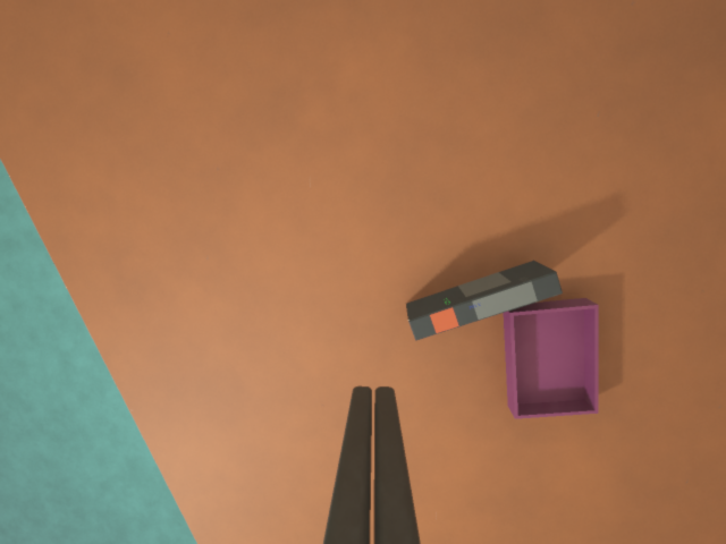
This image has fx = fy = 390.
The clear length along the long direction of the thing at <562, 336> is 6.8 centimeters.
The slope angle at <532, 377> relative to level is 0°.
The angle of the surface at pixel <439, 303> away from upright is 0°.
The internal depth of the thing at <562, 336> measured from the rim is 1.3 centimeters.
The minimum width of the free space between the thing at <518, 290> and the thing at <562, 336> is 0.9 centimeters.
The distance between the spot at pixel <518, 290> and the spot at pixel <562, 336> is 6.6 centimeters.
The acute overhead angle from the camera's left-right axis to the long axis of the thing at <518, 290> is 21°.
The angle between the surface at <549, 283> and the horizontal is 0°.
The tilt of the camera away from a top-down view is 12°.
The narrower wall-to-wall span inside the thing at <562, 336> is 4.7 centimeters.
